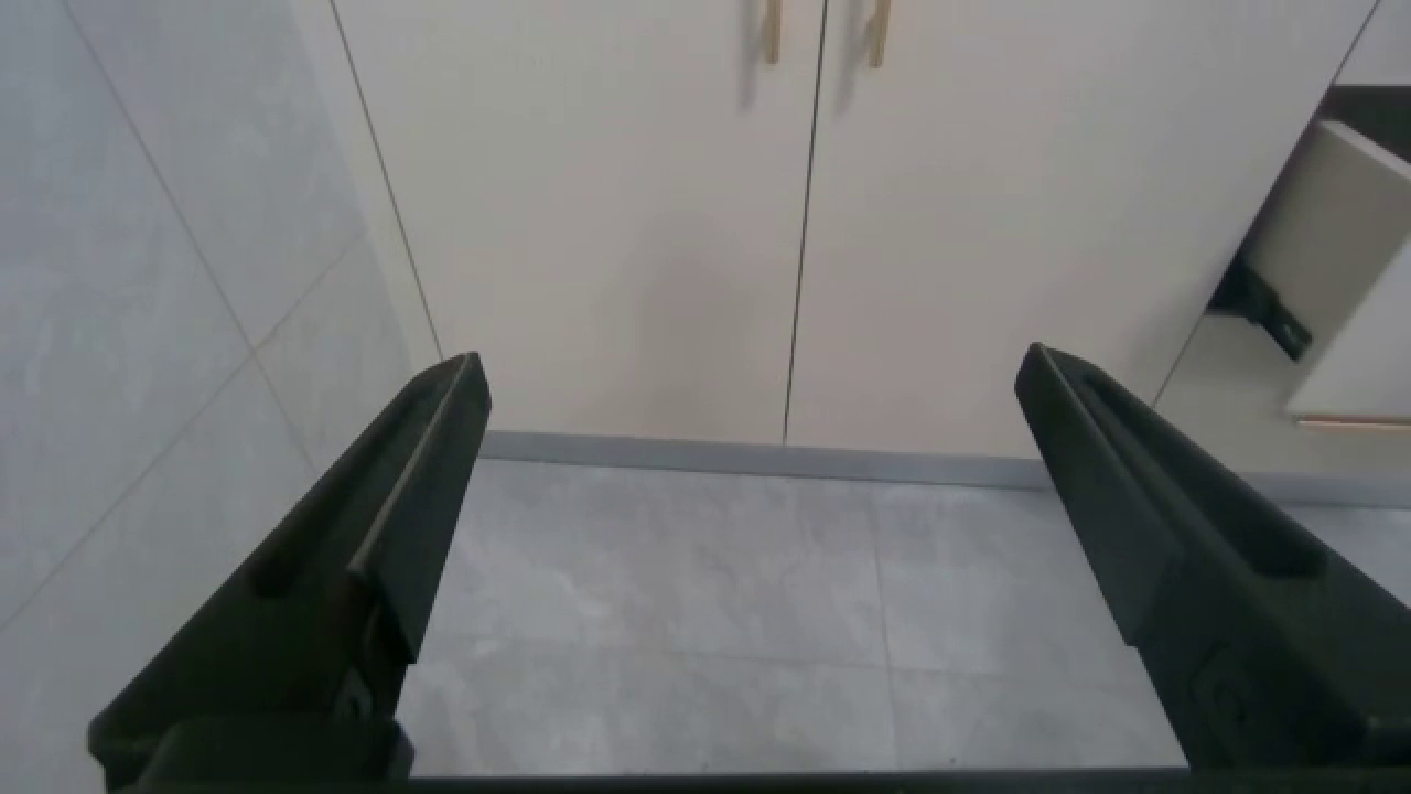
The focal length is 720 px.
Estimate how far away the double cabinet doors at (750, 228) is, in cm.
68.1
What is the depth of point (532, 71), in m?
0.599
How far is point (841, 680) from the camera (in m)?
0.792
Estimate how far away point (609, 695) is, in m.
0.776
